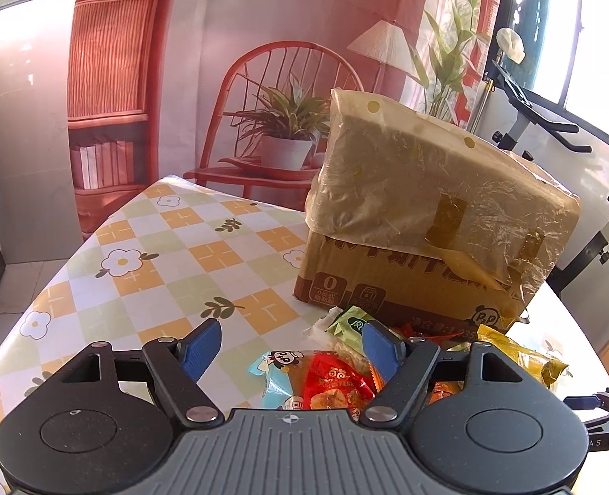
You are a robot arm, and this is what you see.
Question: Is the camera more than 70 cm away from the spot at pixel (453, 239)? (Y/N)
Answer: N.

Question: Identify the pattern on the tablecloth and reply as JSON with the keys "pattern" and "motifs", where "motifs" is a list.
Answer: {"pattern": "checkered", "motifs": ["white flowers", "leaves"]}

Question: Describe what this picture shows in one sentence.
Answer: A black gripper faces a table with a patterned cloth, where colourful snack packets lie in front of a cardboard box partly covered in plastic and tape, with a backdrop showing a red chair and a potted plant behind.

Question: Estimate, in the real 3D scene, the distance from the cardboard box located at (418, 238) to the blue-white packet located at (275, 378).
Answer: Around 18.3 cm.

Question: Estimate the camera's range to the red snack packet located at (333, 384).
Answer: Around 20.6 cm.

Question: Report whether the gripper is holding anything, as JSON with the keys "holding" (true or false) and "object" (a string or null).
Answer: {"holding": false, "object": null}

Question: What's the 3D distance the red snack packet located at (333, 384) to the green packet located at (352, 323)?
Answer: Around 9.2 cm.

